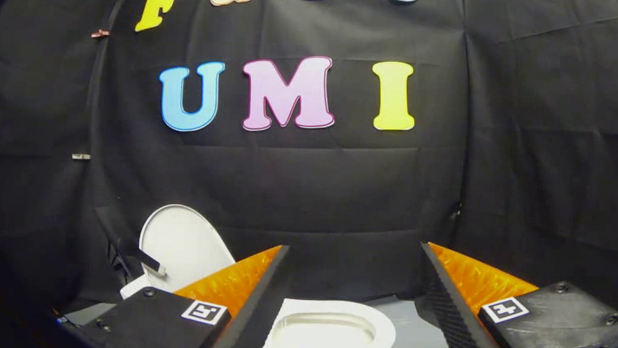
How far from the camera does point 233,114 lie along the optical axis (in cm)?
103.2

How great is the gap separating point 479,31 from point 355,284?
144.1cm

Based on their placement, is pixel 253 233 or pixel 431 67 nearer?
pixel 431 67

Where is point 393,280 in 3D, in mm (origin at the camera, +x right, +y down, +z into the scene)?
(380, 628, 1154)

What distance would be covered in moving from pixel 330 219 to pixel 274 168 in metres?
0.328

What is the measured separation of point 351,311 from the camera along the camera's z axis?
75.4 centimetres

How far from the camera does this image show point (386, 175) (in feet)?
3.346

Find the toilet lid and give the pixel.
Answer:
(183, 244)

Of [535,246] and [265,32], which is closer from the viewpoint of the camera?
[535,246]

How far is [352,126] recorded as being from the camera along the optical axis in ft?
3.261

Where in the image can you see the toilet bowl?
(324,338)

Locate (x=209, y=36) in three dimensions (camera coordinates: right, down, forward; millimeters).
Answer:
(-500, -681, 980)

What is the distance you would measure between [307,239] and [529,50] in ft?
3.953

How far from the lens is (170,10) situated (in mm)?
964

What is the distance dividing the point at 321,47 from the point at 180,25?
751 mm

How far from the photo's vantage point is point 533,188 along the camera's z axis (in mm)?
618

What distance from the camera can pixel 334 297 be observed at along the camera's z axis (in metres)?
1.199

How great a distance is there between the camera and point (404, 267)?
3.693ft

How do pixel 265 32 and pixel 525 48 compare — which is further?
pixel 265 32
